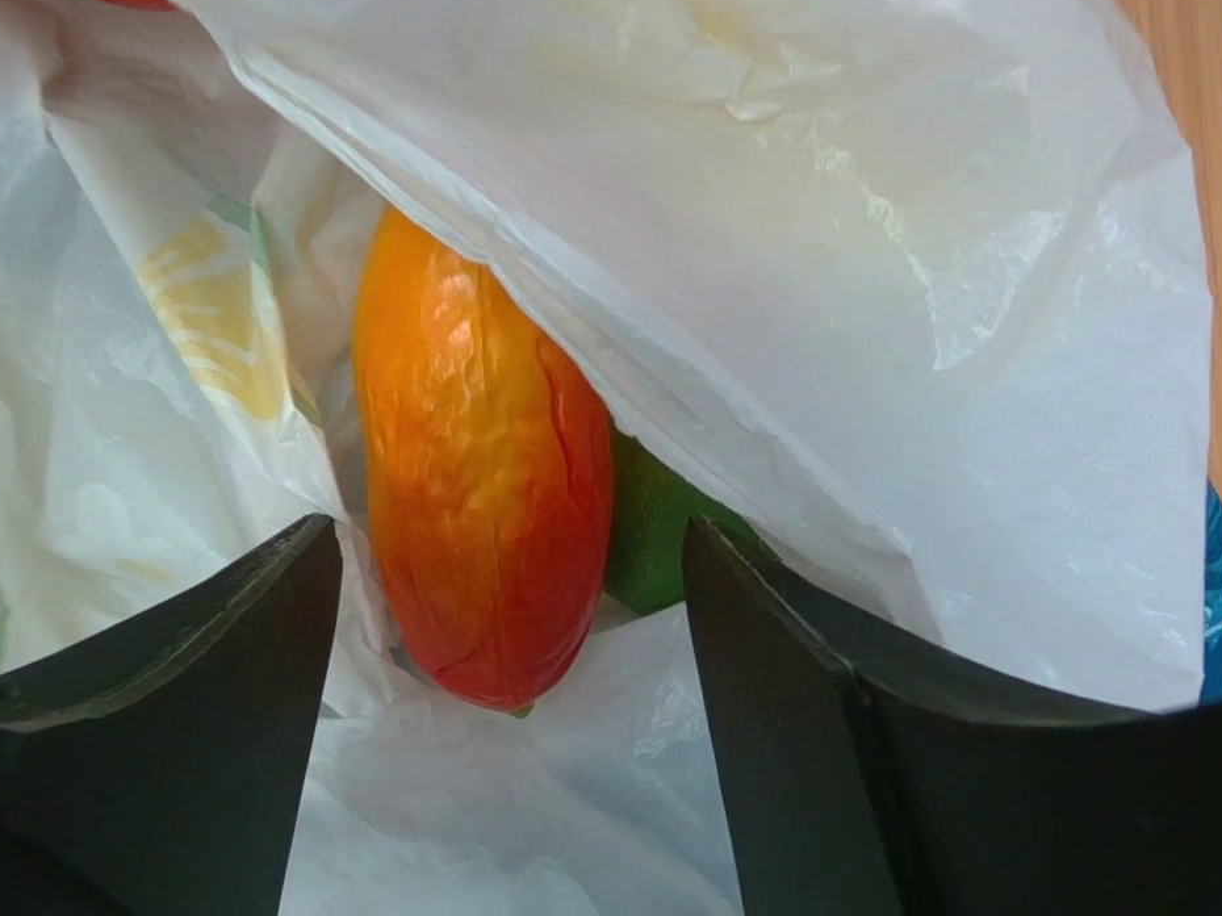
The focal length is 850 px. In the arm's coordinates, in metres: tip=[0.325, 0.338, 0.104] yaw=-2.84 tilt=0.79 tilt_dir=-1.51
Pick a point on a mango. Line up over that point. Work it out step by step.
Mango: pixel (475, 443)
Going straight down, the gripper lands at: (510, 537)
Offset right in the picture ~ -0.008 m
Offset up in the picture ~ 0.018 m
Picture right, in the arm's axes = (cos(yaw), sin(yaw)) = (cos(-2.84), sin(-2.84)) = (-0.955, -0.297)
Picture up, in the arm's axes = (-sin(yaw), cos(yaw)) = (0.297, -0.955)
Move = offset right * picture right + offset up * picture up = -0.008 * (-0.955, -0.297) + 0.018 * (0.297, -0.955) = (0.013, -0.015) m
New position = tip + move = (0.325, 0.338) + (0.013, -0.015) = (0.338, 0.323) m
Distance to move = sqrt(0.013**2 + (-0.015)**2) = 0.01985 m
Lined up before moving (within 0.02 m)? 0.01985 < 0.02, so yes
